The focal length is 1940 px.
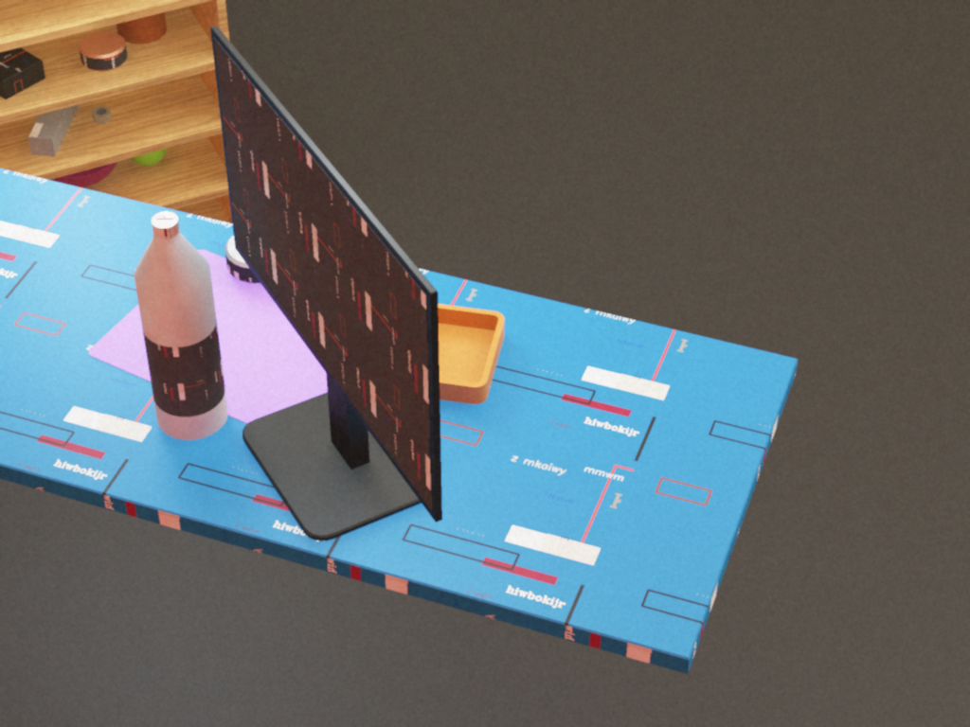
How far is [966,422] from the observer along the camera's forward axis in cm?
351.2

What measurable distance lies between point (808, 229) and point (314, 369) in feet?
5.59

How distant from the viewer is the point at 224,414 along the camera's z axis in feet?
7.85

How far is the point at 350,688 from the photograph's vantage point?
10.083 ft

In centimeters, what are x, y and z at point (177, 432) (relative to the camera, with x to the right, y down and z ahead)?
(-37.6, 8.4, 237.5)

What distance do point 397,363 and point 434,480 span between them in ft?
0.43

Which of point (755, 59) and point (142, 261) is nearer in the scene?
point (142, 261)

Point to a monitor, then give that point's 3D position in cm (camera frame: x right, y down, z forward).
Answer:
(337,318), at (-16.3, -5.0, 214.3)

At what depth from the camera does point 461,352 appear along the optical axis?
2495 millimetres

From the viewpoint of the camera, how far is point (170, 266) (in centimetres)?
221.4

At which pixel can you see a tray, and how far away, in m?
(468, 352), 2.495 m

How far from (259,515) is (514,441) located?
1.074 ft

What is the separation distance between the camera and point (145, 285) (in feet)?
7.31

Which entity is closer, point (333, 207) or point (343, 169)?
point (333, 207)

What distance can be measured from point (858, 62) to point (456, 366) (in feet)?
7.14

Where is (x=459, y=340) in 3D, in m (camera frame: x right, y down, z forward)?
(-0.032, -0.030, 2.512)

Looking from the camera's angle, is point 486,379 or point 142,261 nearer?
point 142,261

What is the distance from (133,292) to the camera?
258.4 cm

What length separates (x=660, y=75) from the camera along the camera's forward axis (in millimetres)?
4309
